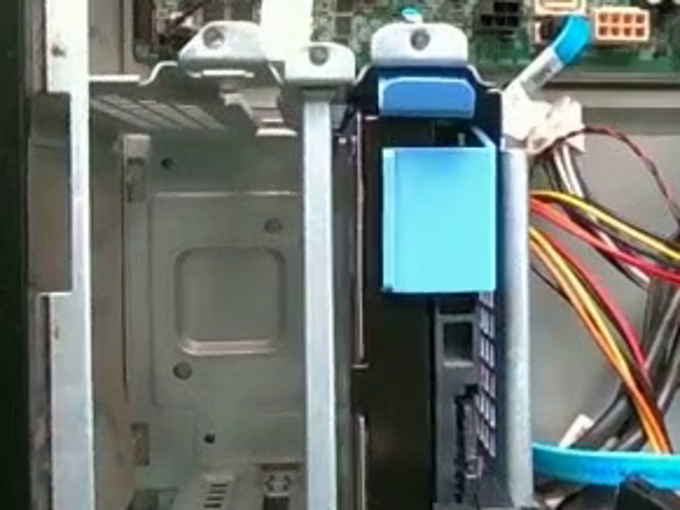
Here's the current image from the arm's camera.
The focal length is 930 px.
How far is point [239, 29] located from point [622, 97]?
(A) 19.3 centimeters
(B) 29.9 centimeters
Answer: (A) 19.3 centimeters
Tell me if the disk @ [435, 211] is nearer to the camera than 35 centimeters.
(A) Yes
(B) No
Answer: (A) Yes
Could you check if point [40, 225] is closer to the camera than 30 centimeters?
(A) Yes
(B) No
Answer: (A) Yes
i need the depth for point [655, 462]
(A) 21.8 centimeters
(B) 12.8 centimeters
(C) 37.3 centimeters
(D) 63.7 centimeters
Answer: (A) 21.8 centimeters
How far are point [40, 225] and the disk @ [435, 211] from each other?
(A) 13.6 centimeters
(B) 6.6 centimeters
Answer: (B) 6.6 centimeters
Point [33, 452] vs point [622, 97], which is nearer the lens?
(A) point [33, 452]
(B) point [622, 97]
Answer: (A) point [33, 452]
